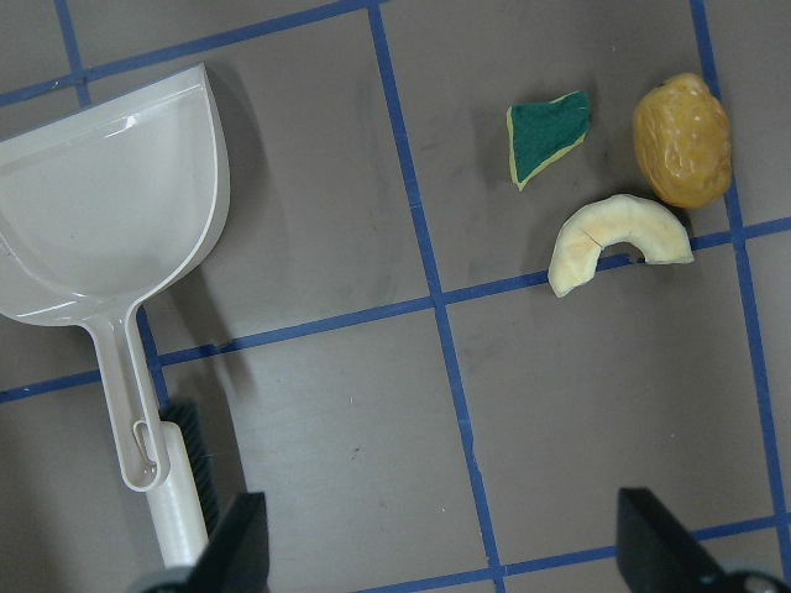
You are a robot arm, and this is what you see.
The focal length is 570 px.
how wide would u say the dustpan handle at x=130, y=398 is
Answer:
3.1 centimetres.
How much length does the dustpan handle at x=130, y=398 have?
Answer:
12.8 centimetres.
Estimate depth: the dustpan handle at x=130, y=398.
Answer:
40.8 centimetres.
